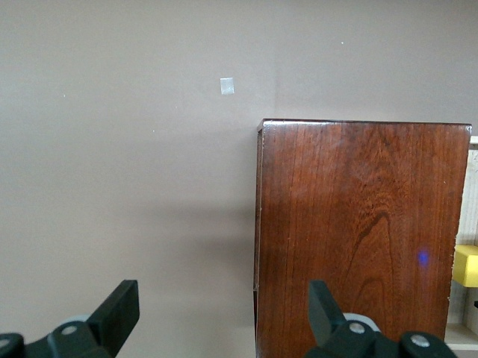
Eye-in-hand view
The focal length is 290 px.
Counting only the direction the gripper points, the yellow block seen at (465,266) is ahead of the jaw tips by 25 centimetres.
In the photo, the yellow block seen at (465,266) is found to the right of the gripper.
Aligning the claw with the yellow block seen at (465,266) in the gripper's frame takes 34 centimetres right and 8 centimetres down.
